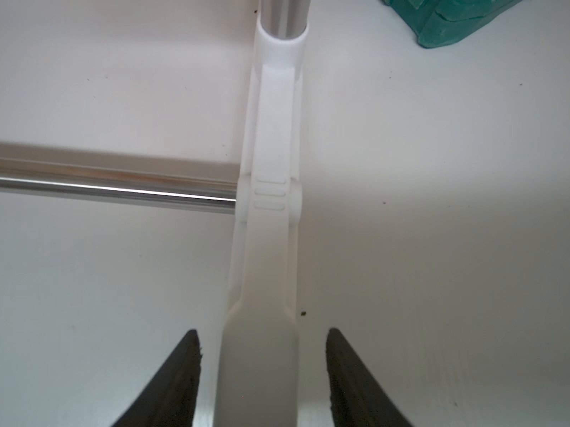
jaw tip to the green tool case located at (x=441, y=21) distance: 240 millimeters
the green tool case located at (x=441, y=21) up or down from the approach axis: up
